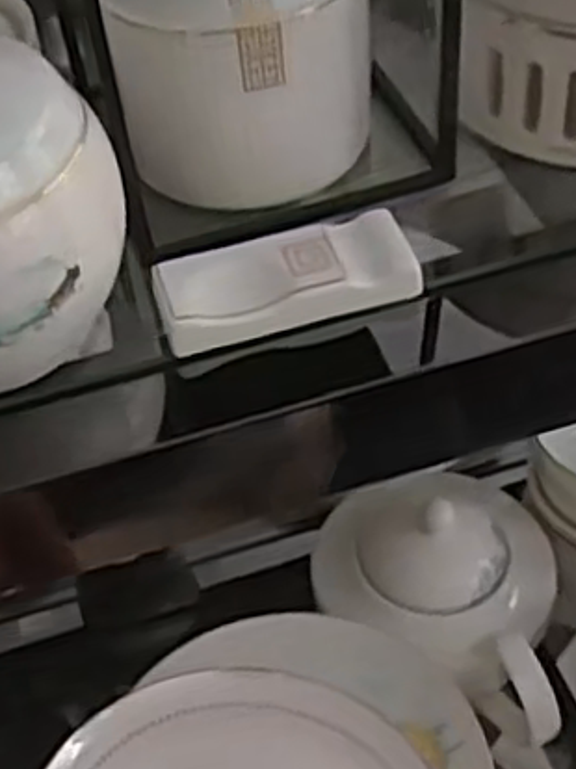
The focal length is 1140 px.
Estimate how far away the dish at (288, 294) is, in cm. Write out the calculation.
Opposite edges: (159, 315), (413, 251)
Real span ≈ 8.6 cm
Apparent span = √((413 − 159)² + (315 − 251)²) = 262 px
Distance from the camera = focal length × real span ÷ apparent span = 1140 × 8.6 ÷ 262 = 37.4 cm
